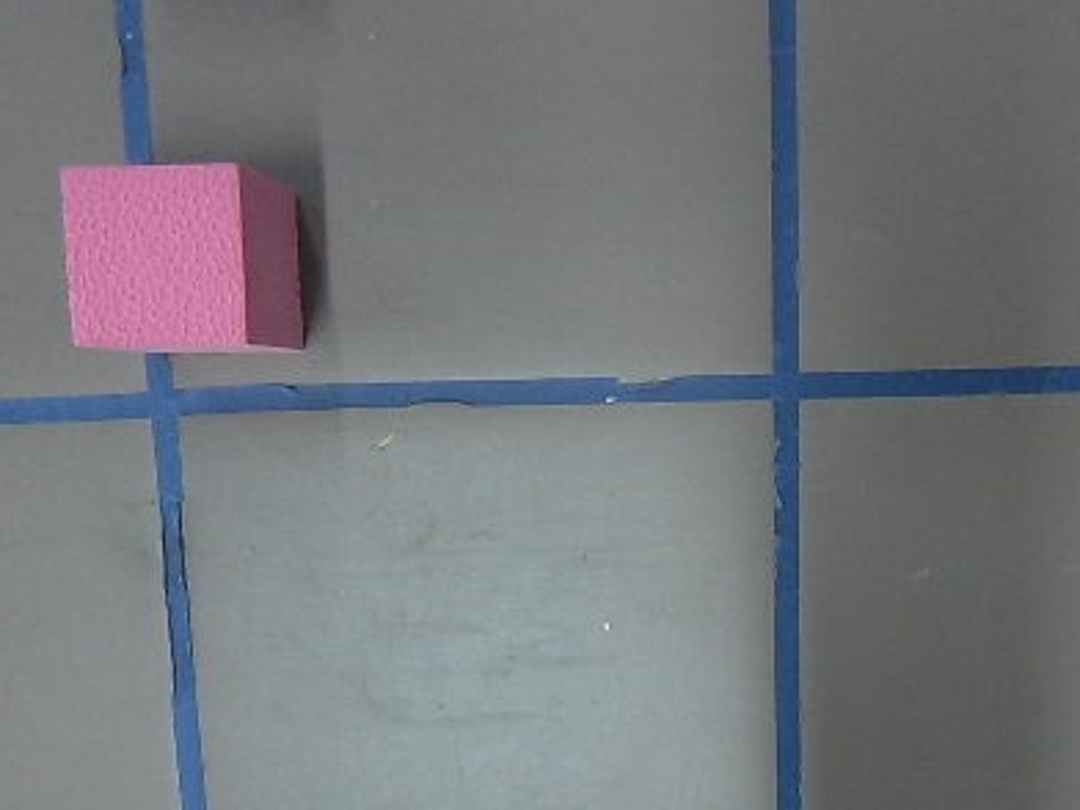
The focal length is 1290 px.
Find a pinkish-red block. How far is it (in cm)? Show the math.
Position in the image: (183, 249)
Endpoints: (66, 261), (294, 256)
Apparent span = √((294 − 66)² + (261 − 256)²) = 228 px
Real span ≈ 7.6 cm
Depth = focal length × real span ÷ apparent span = 1290 × 7.6 ÷ 228 = 43.0 cm
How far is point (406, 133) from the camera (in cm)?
48.0
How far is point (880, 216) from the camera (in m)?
0.48
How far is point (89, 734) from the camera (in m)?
0.52
